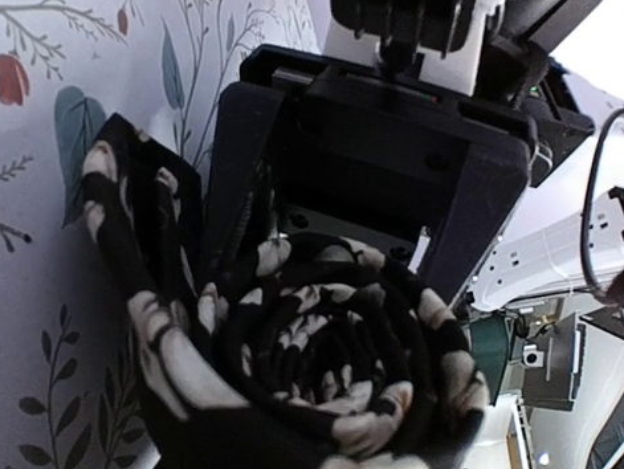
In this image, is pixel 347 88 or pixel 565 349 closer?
pixel 347 88

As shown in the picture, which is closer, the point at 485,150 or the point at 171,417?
the point at 171,417

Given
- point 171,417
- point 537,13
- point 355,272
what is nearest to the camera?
point 171,417

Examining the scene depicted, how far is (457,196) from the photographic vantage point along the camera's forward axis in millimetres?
112

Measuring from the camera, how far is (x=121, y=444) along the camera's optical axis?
9.5 centimetres

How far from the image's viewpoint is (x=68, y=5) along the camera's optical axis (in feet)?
0.29

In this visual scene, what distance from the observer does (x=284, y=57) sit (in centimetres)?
14.1

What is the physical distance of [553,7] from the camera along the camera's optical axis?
0.507 feet

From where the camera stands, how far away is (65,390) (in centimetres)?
8.1

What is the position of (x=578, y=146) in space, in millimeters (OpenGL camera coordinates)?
(154, 48, -226)

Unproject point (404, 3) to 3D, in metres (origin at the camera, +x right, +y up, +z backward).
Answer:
(0.023, 0.055, -0.097)

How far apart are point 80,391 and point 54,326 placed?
0.052 ft

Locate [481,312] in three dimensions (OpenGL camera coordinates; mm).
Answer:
(194, -90, -490)

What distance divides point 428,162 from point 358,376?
7.3cm

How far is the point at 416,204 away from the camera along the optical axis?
0.15 meters

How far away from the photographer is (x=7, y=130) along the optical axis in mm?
72

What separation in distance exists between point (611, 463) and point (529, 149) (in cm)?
498.9

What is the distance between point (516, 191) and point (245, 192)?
7.1 cm

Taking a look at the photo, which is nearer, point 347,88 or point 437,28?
point 437,28

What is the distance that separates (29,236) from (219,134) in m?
0.06

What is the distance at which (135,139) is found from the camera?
0.10 metres

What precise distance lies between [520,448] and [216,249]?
15.106ft

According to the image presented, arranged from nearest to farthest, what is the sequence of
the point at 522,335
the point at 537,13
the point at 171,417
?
the point at 171,417, the point at 537,13, the point at 522,335
